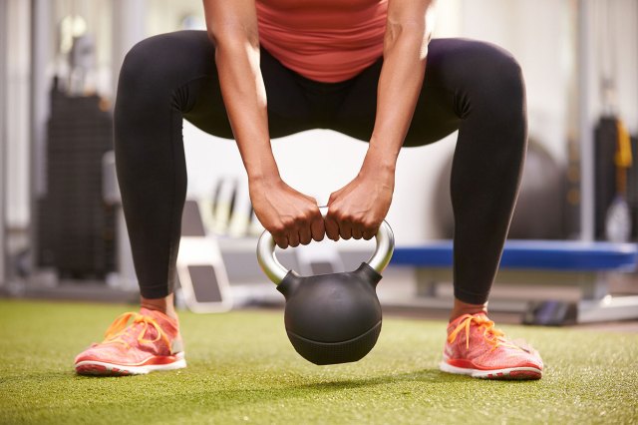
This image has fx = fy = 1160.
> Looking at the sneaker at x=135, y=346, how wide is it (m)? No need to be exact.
0.1 m
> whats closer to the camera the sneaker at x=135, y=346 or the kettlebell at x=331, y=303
the kettlebell
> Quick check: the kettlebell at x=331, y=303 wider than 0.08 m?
yes
